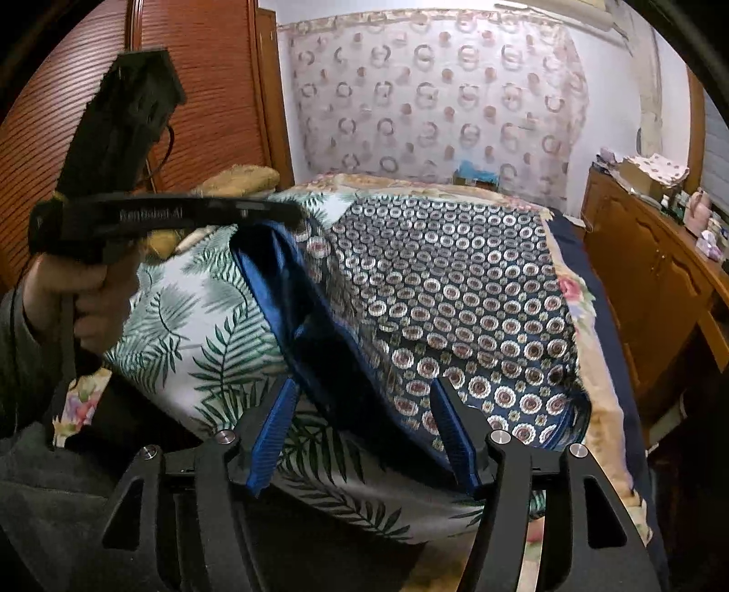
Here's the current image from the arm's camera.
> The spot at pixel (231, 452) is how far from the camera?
66 millimeters
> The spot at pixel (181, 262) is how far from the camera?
395 millimeters
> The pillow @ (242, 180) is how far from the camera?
547 millimeters
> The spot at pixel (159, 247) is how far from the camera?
404 millimeters
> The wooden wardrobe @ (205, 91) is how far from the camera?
796 millimeters
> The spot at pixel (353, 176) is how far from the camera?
1515 millimeters
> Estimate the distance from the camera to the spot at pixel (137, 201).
108 millimeters
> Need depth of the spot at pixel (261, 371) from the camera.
227 millimeters
